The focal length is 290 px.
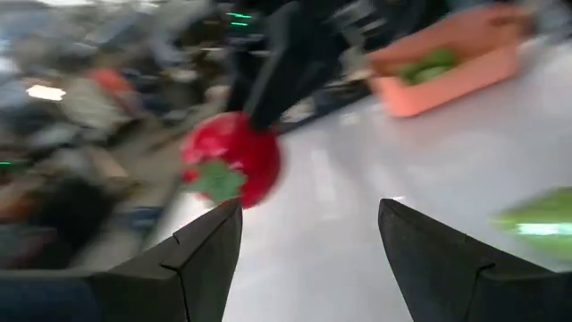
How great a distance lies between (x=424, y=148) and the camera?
36.8cm

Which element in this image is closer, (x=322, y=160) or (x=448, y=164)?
(x=448, y=164)

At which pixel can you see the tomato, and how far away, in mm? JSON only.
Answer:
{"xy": [234, 159], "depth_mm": 183}

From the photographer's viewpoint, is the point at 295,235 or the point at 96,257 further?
the point at 96,257

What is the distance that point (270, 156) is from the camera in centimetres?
19.8

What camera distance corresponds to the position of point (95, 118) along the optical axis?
3940 mm

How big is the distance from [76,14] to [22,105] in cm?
150.1

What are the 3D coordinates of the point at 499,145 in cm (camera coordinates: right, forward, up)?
(23.2, 31.5, 2.0)

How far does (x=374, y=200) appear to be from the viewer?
1.104ft

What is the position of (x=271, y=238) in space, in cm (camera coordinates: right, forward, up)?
(-2.1, 36.7, -9.5)

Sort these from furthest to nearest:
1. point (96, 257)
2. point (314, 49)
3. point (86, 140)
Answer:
point (86, 140) > point (96, 257) > point (314, 49)

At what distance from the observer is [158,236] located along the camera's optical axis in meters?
0.513

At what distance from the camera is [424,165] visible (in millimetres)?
344

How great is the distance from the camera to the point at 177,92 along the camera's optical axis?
15.294ft

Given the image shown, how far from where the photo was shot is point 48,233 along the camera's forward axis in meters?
2.613

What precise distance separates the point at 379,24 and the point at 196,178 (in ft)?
0.473

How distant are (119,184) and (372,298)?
4103 mm

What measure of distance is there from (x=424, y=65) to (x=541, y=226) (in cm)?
36.0
